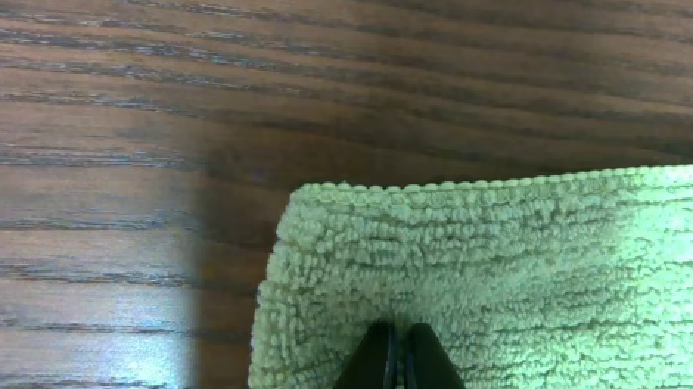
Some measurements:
fingertips to the lime-green cloth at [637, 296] under 0.08 meters?
Answer:
Yes.
